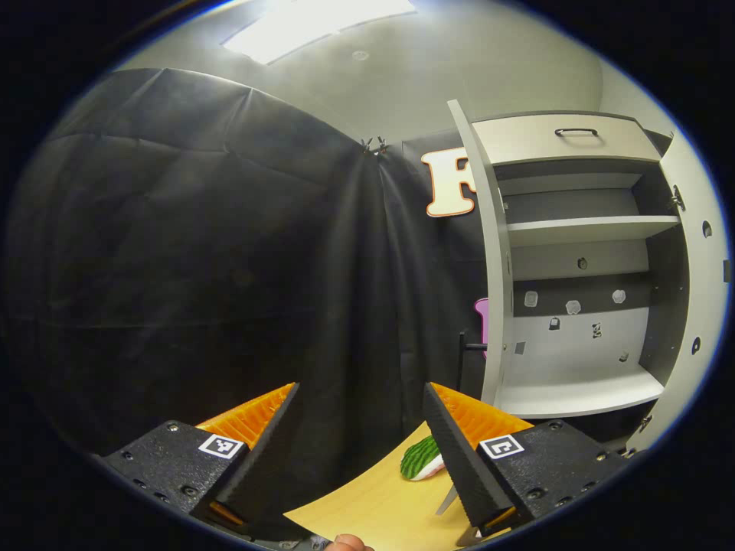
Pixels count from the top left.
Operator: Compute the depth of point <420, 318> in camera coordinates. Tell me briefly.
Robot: 0.94 metres from the camera.
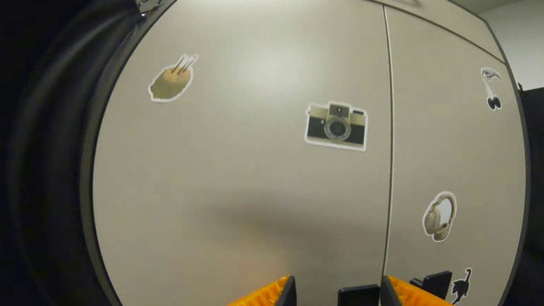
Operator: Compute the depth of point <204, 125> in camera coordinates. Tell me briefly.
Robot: 0.16 metres from the camera.
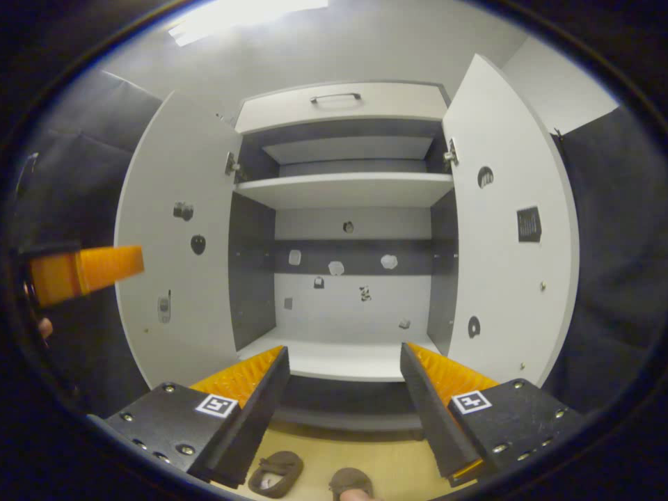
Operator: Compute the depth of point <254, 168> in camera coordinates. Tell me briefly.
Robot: 0.52 metres from the camera.
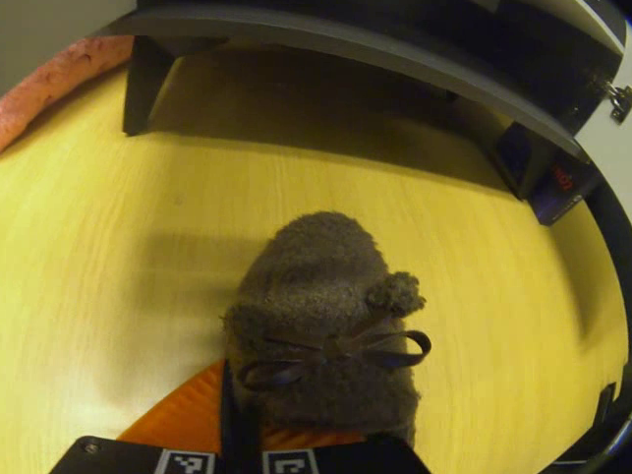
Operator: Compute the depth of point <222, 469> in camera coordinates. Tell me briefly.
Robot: 0.06 metres from the camera.
